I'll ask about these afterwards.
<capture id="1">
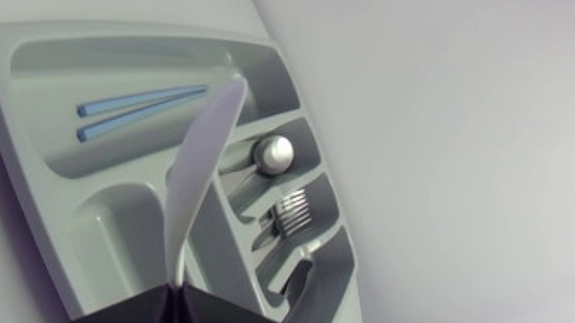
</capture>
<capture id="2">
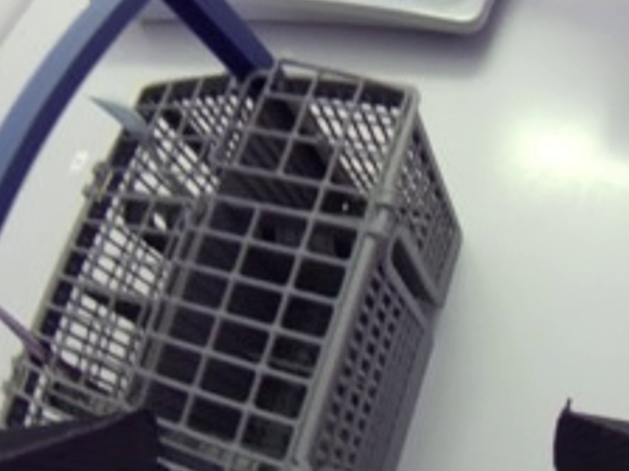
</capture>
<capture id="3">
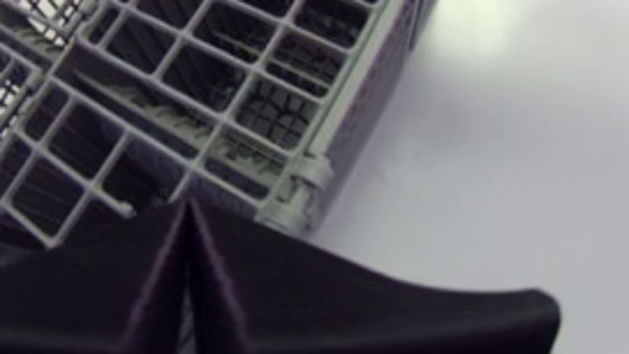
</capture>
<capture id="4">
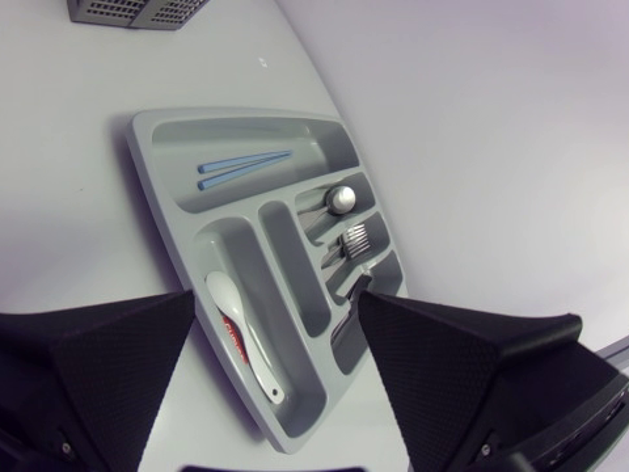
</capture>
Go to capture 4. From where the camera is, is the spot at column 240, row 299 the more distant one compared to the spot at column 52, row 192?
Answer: Yes
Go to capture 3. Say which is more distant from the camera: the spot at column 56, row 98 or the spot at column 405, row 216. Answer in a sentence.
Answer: That would be the spot at column 405, row 216.
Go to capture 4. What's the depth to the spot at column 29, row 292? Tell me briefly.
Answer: Somewhere near 0.103 m.
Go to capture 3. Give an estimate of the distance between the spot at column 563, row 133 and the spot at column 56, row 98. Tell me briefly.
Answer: Looks like 0.224 m.
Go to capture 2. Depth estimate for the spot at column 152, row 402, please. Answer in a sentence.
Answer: I'd say 0.228 m.
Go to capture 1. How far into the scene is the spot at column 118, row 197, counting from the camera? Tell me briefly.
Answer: Roughly 0.188 m from the viewpoint.
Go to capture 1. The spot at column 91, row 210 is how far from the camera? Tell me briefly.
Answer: 0.188 m.
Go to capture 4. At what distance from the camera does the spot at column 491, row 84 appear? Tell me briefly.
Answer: Depth: 0.504 m.
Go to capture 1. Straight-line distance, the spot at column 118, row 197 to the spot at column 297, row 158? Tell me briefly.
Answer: About 0.288 m.
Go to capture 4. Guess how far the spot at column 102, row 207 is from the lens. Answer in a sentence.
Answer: It's 0.158 m away.
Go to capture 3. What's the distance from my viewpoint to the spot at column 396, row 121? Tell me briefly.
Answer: Looks like 0.246 m.
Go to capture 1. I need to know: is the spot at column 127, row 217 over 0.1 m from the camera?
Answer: Yes
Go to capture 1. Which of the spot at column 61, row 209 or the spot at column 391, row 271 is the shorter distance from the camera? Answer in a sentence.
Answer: The spot at column 61, row 209 is closer.
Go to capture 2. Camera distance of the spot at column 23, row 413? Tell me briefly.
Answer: 0.253 m from the camera.
